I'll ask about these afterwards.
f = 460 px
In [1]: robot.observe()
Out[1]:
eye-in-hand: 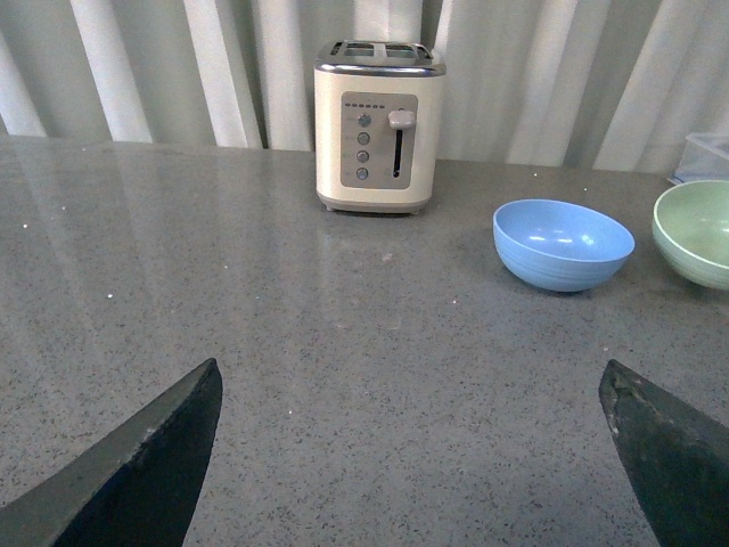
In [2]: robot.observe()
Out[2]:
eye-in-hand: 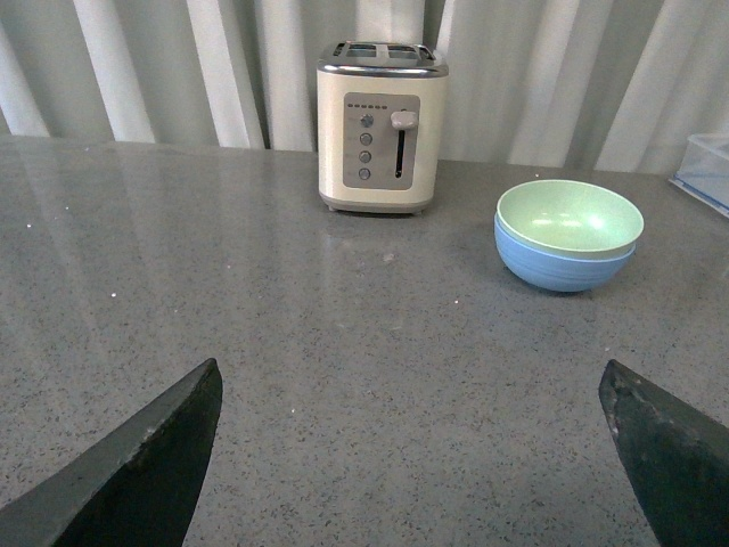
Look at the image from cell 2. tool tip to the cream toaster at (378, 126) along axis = 0.448 meters
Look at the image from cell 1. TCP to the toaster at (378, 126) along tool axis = 0.446 meters
